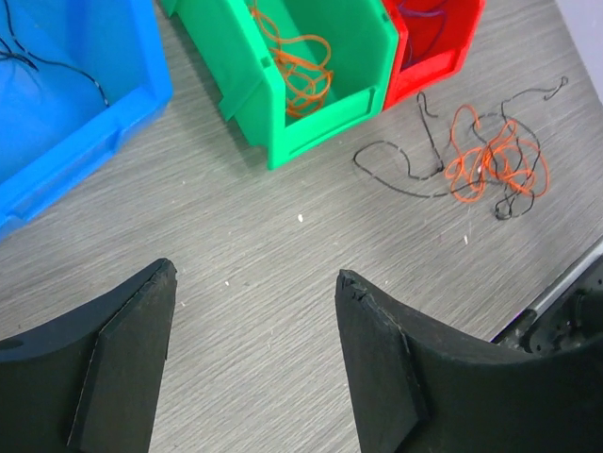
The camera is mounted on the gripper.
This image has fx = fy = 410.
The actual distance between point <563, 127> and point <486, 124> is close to 14.7 centimetres.
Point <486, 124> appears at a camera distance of 46.6 centimetres.
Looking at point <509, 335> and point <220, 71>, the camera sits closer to point <220, 71>.
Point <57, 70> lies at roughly 25.2 centimetres from the camera.
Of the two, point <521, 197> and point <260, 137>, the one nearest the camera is point <260, 137>.
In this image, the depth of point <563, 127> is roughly 54.1 centimetres.
